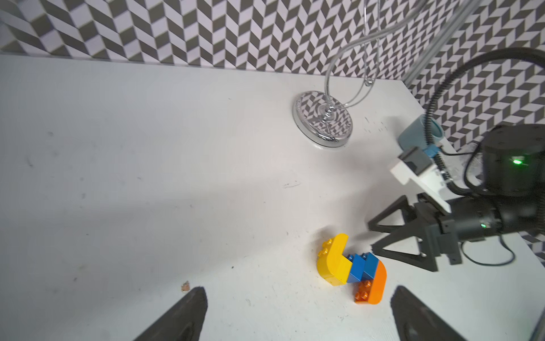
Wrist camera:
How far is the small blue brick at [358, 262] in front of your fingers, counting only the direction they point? roughly 138 mm
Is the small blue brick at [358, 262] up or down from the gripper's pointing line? down
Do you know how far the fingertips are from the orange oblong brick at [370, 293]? roughly 232 mm
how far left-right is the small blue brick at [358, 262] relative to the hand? right by 105 mm
